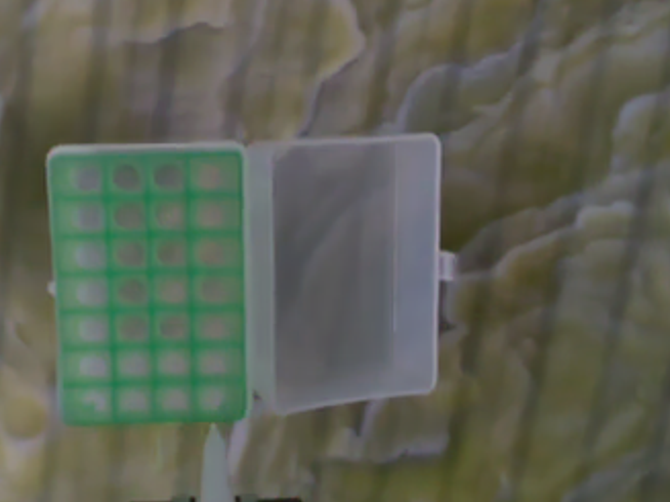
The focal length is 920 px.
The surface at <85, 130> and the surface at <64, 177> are 135 millimeters apart.
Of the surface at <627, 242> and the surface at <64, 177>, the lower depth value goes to the surface at <64, 177>.
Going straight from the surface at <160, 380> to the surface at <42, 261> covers 156 millimeters.
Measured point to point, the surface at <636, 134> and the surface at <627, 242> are 62 millimeters apart.
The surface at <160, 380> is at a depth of 404 millimeters.
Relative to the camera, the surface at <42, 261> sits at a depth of 520 millimeters.
